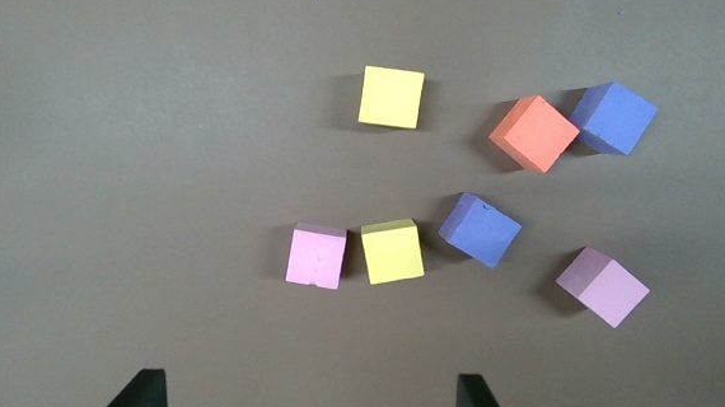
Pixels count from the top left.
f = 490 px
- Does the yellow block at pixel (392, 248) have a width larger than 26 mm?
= Yes.
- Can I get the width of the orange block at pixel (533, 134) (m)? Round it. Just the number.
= 0.07
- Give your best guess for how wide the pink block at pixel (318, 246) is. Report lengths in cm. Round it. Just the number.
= 6
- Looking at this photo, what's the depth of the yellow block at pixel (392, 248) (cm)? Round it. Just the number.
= 56
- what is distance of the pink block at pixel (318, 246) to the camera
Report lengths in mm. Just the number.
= 562
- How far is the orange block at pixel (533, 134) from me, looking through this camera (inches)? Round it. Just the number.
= 21
